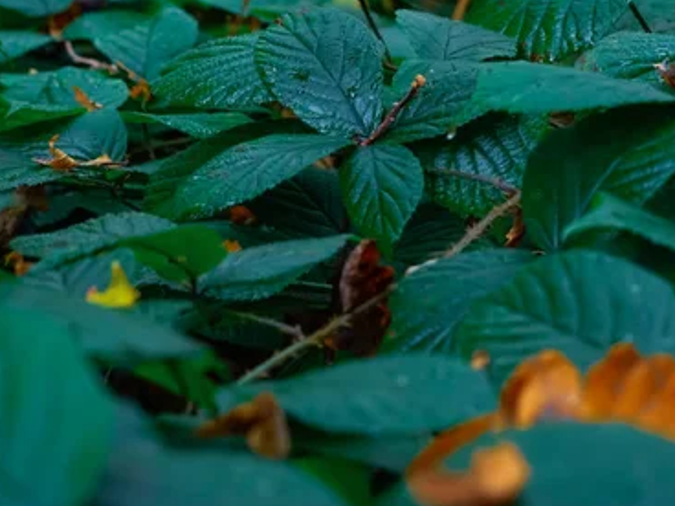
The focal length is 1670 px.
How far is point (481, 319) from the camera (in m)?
0.458
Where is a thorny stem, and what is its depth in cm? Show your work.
Position in the image: (312, 338)
Opposite edges: (237, 384), (395, 288)
Size in pixels = √((395 - 237)² + (384 - 288)²) = 185 px
True size ≈ 5.4 cm
Depth = focal length · true size / size in pixels = 1670 · 5.4 / 185 = 48.7 cm
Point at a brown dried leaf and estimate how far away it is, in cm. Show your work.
Position in the image: (358, 294)
Opposite edges: (358, 354), (367, 239)
Size in pixels = √((367 - 358)² + (354 - 239)²) = 115 px
True size ≈ 3.6 cm
Depth = focal length · true size / size in pixels = 1670 · 3.6 / 115 = 52.3 cm
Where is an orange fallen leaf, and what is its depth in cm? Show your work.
Position in the image: (474, 483)
Opposite edges: (415, 499), (529, 468)
Size in pixels = √((529 - 415)² + (499 - 468)²) = 118 px
True size ≈ 2.4 cm
Depth = focal length · true size / size in pixels = 1670 · 2.4 / 118 = 34.0 cm
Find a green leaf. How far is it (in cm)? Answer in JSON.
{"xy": [48, 303], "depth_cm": 42.2}
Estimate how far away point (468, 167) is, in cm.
58.4
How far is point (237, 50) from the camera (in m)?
0.644
